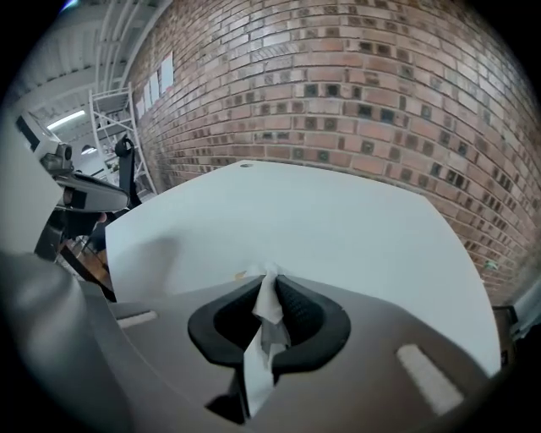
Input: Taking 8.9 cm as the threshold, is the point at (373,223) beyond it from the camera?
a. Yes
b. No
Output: a. Yes
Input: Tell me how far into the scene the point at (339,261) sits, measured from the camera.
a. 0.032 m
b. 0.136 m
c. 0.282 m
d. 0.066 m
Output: b. 0.136 m
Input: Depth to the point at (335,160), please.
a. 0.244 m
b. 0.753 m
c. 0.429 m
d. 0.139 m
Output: c. 0.429 m
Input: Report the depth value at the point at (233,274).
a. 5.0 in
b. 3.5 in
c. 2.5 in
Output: a. 5.0 in
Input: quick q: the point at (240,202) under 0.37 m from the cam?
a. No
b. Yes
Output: b. Yes
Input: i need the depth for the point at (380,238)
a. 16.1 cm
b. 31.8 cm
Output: a. 16.1 cm
